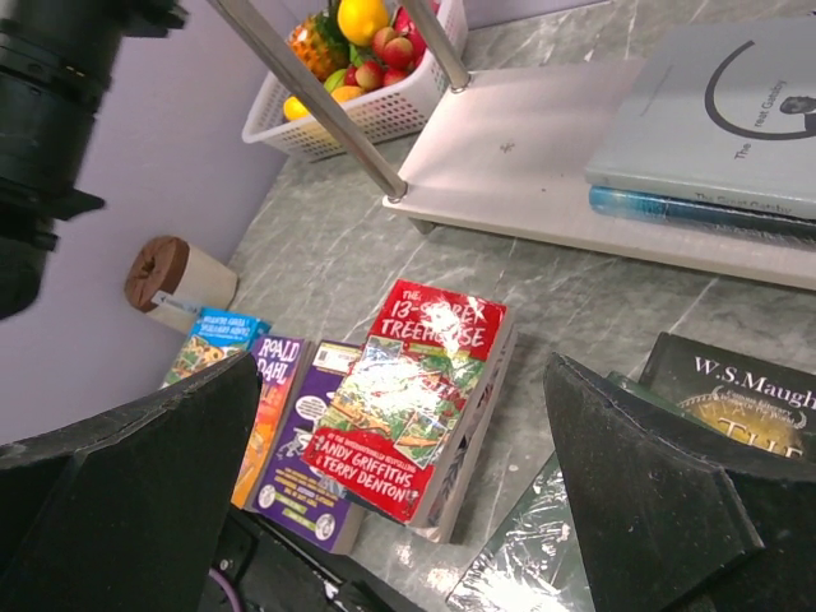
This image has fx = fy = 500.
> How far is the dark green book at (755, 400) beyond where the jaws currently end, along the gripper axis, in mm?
The dark green book at (755, 400) is 85 mm ahead.
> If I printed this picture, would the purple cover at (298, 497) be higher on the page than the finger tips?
No.
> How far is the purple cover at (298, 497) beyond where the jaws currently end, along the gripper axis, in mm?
The purple cover at (298, 497) is 89 mm ahead.
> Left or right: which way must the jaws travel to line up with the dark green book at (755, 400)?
Right for the dark green book at (755, 400).
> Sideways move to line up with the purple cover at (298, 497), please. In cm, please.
Just about 11.6 cm left.
